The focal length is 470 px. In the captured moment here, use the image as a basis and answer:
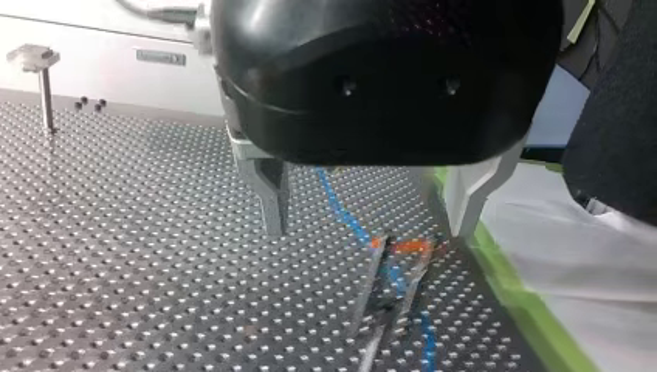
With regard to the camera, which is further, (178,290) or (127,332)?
(178,290)

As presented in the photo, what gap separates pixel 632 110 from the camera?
78.1cm

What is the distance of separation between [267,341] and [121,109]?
0.560 meters

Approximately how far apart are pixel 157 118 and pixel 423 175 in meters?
0.439

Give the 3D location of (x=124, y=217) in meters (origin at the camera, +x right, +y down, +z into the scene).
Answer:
(-0.219, 0.018, 0.495)

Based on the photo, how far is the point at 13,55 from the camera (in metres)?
0.573

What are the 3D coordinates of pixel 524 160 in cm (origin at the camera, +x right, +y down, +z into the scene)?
(38.1, -8.0, 94.3)

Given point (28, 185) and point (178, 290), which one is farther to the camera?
point (28, 185)

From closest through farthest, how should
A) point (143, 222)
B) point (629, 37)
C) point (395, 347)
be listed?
1. point (395, 347)
2. point (143, 222)
3. point (629, 37)

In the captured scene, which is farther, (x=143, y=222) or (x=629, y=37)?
(x=629, y=37)

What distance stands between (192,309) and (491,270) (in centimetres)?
32.7

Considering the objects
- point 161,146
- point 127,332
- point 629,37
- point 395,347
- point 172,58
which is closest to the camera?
point 127,332

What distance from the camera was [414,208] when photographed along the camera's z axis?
2.093 ft

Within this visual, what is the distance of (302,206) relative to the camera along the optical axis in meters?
0.584

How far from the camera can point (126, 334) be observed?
1.172 ft

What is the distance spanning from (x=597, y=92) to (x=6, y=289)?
3.039 ft

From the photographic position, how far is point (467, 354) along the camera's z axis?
0.404 meters

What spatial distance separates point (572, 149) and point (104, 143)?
0.807m

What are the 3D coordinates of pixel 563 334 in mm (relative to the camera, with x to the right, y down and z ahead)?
(220, 128, 454)

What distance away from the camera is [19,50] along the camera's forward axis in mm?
584

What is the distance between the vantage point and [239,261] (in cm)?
46.3

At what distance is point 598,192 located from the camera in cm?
83.2

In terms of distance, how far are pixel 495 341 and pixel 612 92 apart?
61.1 cm
